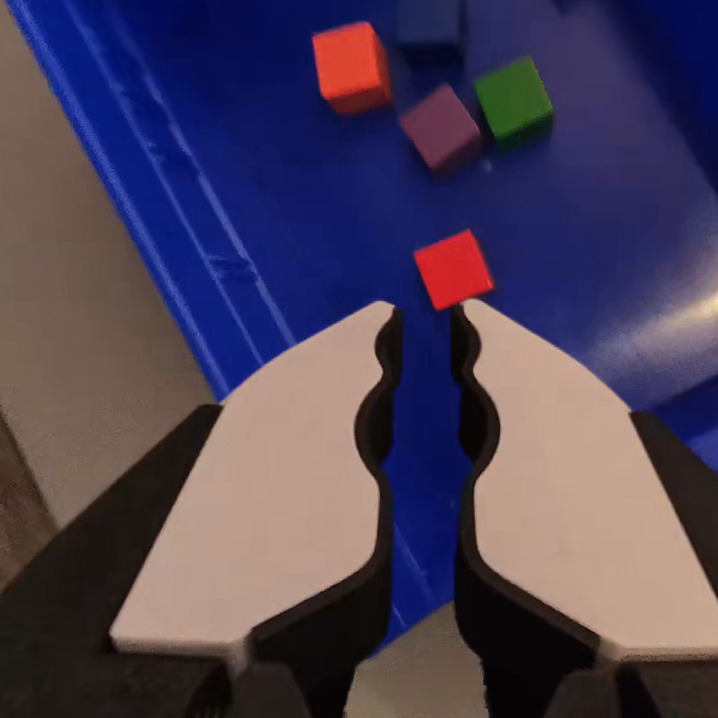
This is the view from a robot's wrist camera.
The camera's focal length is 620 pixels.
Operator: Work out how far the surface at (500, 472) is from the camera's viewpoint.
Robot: approx. 8.3 cm
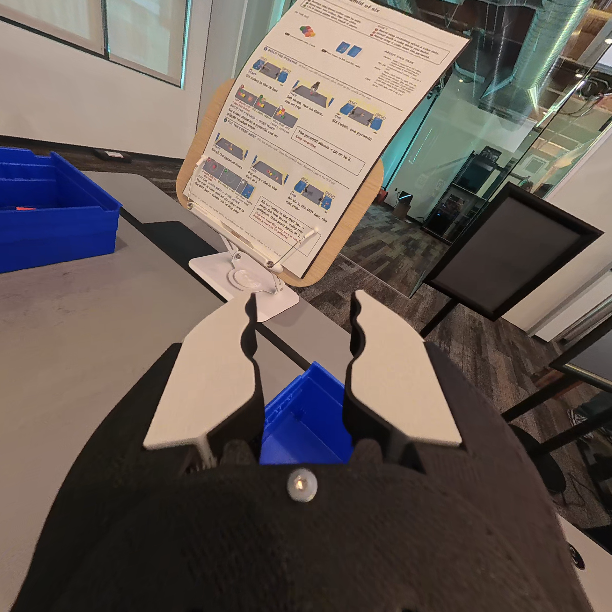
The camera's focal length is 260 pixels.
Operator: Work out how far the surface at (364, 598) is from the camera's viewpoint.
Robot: approx. 3.8 cm
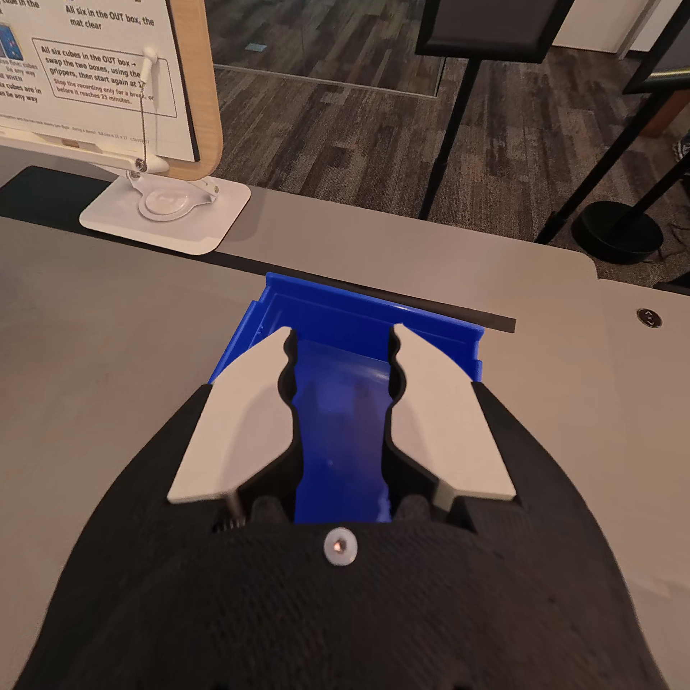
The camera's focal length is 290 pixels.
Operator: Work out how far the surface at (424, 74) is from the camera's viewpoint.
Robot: approx. 230.8 cm
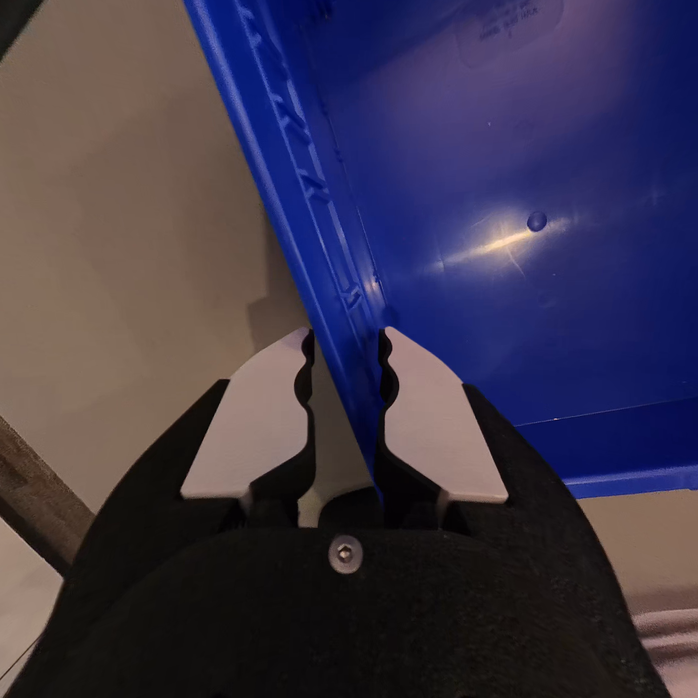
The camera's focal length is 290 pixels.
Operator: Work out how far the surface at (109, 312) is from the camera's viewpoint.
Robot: approx. 23.5 cm
